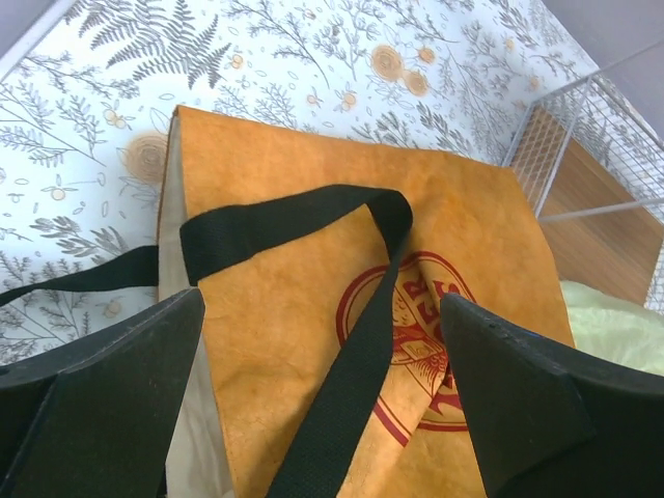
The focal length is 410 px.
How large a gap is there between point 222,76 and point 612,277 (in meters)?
0.538

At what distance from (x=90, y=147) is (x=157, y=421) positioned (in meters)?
0.292

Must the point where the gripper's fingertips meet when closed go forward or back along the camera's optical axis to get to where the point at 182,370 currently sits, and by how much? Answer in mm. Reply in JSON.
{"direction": "back", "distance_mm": 18}

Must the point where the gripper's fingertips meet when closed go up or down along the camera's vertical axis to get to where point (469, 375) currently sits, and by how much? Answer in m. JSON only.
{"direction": "down", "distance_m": 0.018}

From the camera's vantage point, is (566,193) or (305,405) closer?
(305,405)

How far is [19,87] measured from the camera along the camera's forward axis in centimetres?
31.3

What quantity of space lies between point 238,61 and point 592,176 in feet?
1.533

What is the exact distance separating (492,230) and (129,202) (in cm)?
31.1

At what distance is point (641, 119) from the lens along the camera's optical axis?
1.968ft

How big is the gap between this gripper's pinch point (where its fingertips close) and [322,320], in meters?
0.118

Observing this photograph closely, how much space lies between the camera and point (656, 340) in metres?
0.404

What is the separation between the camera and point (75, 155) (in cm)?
32.4

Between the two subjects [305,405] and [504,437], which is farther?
[305,405]

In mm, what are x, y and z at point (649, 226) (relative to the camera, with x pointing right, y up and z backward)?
(463, 37, -570)

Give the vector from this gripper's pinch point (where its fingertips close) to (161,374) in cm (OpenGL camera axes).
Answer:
(-4.4, -1.6, 3.6)

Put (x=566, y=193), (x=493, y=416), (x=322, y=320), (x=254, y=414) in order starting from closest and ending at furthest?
(x=493, y=416)
(x=254, y=414)
(x=322, y=320)
(x=566, y=193)

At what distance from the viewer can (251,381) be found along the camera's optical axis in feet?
0.727

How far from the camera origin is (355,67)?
1.389ft

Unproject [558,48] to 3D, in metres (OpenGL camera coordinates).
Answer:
(0.317, 0.276, -0.542)

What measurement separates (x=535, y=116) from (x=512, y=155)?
0.061 m

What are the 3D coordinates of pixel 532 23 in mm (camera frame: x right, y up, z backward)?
(274, 301, -527)

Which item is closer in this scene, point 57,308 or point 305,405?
point 305,405

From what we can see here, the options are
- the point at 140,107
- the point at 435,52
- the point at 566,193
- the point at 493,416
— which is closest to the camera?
the point at 493,416

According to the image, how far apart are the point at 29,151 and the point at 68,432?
0.322m

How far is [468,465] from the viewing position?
0.257 metres

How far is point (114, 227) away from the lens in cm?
33.1

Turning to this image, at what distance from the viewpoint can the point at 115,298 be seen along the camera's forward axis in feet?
1.077
